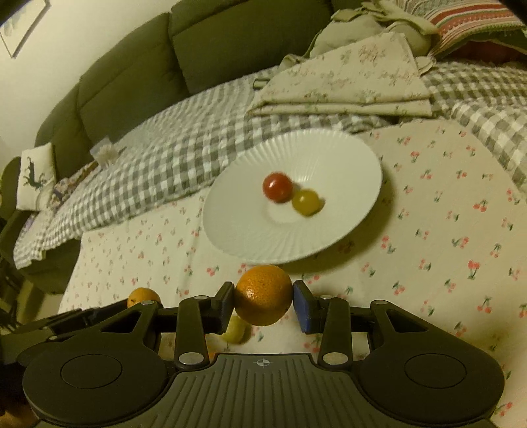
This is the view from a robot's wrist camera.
is the yellow-green tomato located at (306, 201) more than 5.4cm across
Return a boolean. False
camera frame: the location of the yellow-green tomato located at (306, 201) relative to the red tomato located at (277, 186), as left/right, up/down, forward/back distances? Right: 3.0cm, down: 2.1cm, back: 2.6cm
If the pale yellow fruit located at (235, 329) had to go to where the red tomato located at (277, 186) is, what would the move be in the camera's left/right, up/down and forward/back directions? Right: 4.1cm, up: 14.0cm, forward: 7.9cm
Relative to the yellow-green tomato located at (306, 201), where is the plate located at (250, 237) along the camera's left/right, up/down and forward/back axes? Left: 6.0cm, down: 3.8cm, forward: 0.4cm
